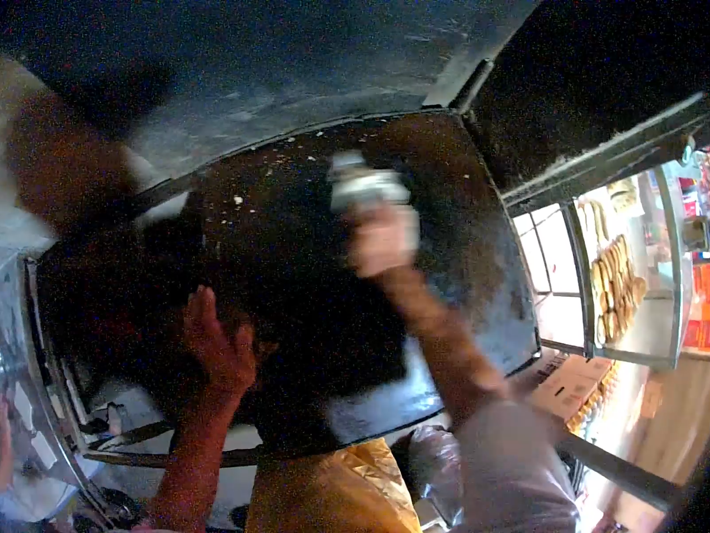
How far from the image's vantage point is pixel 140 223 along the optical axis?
0.441 meters

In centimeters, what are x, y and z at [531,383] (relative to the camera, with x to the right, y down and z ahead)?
(39.5, 24.9, 46.6)

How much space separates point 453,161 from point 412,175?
0.373ft

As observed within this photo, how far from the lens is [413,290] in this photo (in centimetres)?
43.0

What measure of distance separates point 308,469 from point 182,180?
65.9 centimetres

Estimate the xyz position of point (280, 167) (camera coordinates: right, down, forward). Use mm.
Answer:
(-139, -188, 479)

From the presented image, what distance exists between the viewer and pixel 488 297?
0.490 m

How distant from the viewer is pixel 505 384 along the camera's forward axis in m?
0.456

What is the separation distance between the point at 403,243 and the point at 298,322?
217mm

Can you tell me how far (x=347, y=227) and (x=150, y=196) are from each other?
425 mm

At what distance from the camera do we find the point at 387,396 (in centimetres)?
45.5

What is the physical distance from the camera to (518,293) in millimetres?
504

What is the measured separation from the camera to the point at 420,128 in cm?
53.8

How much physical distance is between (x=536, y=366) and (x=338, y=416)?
43.8 centimetres

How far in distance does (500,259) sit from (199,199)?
2.024 feet

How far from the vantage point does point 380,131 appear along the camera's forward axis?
0.519 meters

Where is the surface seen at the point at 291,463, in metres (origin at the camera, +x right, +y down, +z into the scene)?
(-0.119, 0.404, 0.440)

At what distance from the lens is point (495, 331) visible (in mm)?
480
